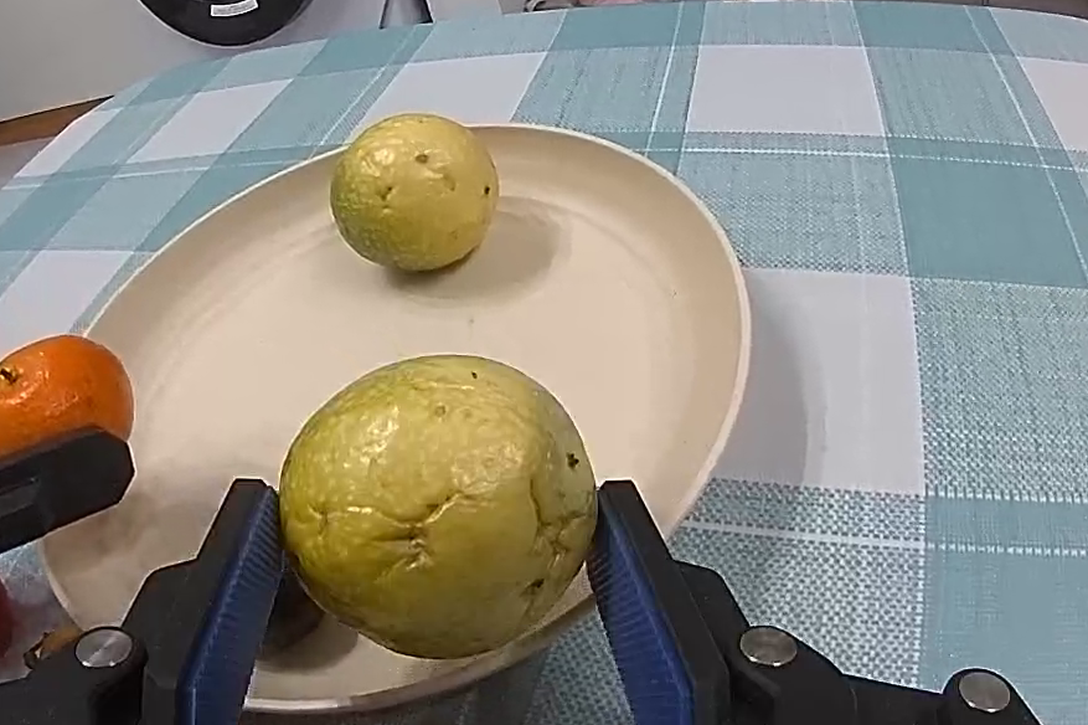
### Someone wants to drag the cream plate at <599, 283> to the partly hidden orange at <49, 390>. Do they drag it right or left in the picture?
A: left
B: right
A: left

### Does the wrinkled yellow-green fruit at <442, 490> span more than 2 centimetres in width?
A: No
B: Yes
B: Yes

### The cream plate at <599, 283> is the goal: which vertical direction on screen gets the wrinkled yellow-green fruit at <442, 490> there?
A: up
B: down
A: up

### Can you tell me if the partly hidden orange at <49, 390> is right or left of the wrinkled yellow-green fruit at <442, 490> in this shot?
A: left
B: right
A: left

### The wrinkled yellow-green fruit at <442, 490> doesn't move, so does the cream plate at <599, 283> have to travel farther from the camera or closer to the camera to get to it?
A: closer
B: farther
A: closer

